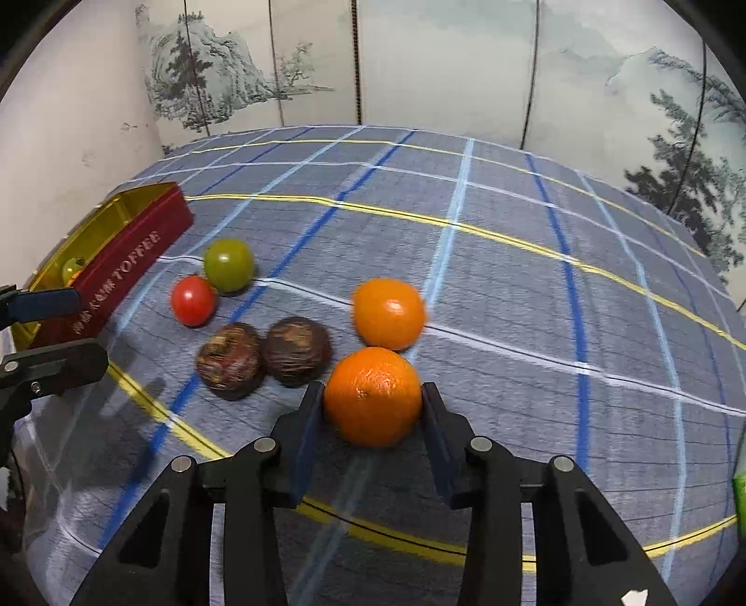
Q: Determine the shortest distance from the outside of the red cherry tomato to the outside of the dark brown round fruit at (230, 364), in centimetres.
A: roughly 3.5 centimetres
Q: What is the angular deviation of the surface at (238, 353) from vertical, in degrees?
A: roughly 70 degrees
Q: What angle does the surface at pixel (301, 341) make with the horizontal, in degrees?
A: roughly 8 degrees
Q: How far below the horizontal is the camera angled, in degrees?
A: roughly 48 degrees
